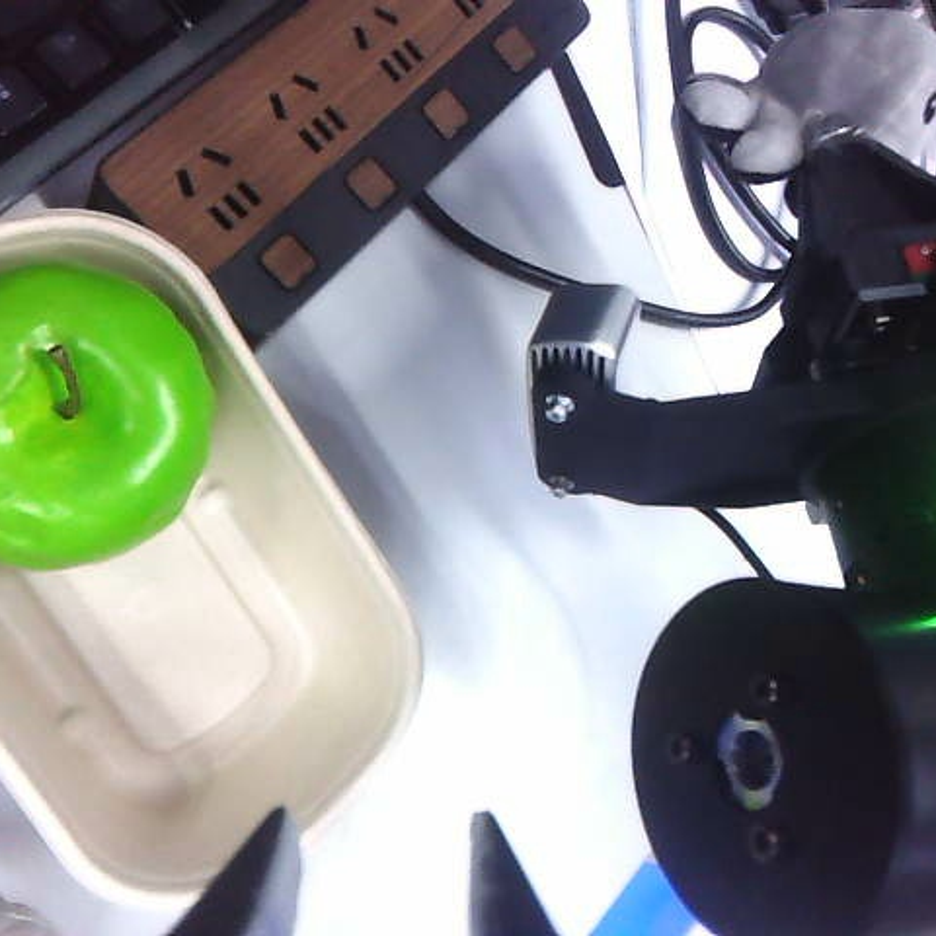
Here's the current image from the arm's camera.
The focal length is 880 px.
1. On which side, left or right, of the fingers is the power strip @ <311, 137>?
Going by the photo, left.
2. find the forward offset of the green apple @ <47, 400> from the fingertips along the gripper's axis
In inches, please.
5.2 inches.
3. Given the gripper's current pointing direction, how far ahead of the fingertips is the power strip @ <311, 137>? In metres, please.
Around 0.244 metres to go.
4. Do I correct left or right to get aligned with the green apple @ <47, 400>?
That's left.
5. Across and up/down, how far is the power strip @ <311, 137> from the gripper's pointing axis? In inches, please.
Shift 1.8 inches to the left and 1.3 inches up.
